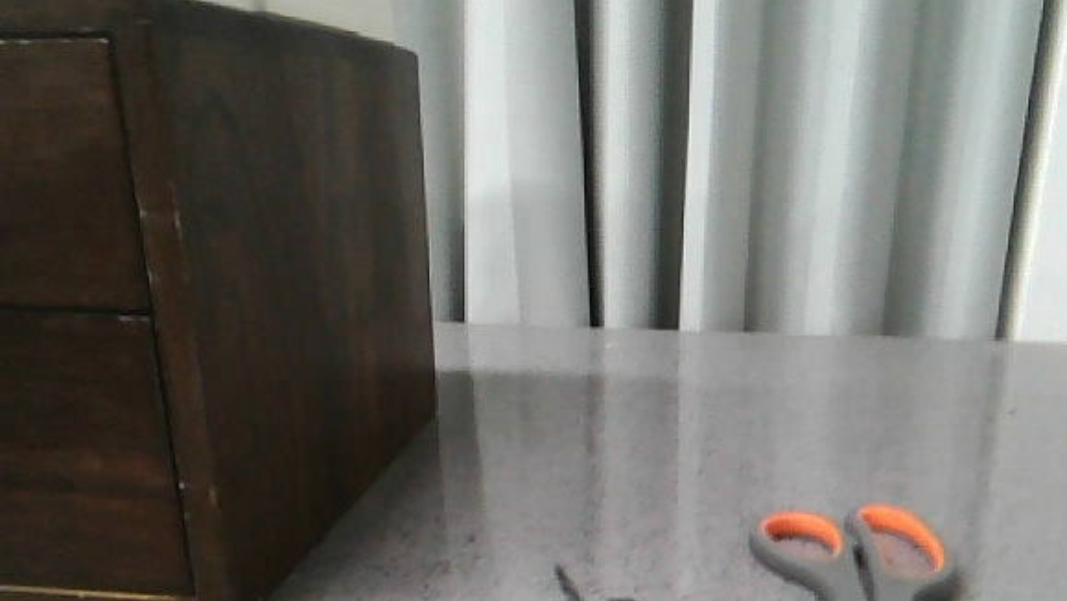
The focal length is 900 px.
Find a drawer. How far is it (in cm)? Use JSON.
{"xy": [70, 249], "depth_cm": 27.4}
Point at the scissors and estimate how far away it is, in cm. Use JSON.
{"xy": [878, 568], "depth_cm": 34.4}
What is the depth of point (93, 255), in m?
0.273
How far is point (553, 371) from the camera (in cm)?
63.4
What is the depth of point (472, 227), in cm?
74.3
